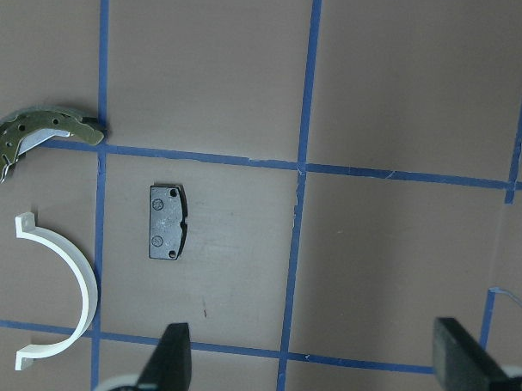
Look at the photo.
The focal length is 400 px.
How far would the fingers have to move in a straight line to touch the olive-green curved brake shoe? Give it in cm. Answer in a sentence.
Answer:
The olive-green curved brake shoe is located 43.8 centimeters from the end effector's fingertips.
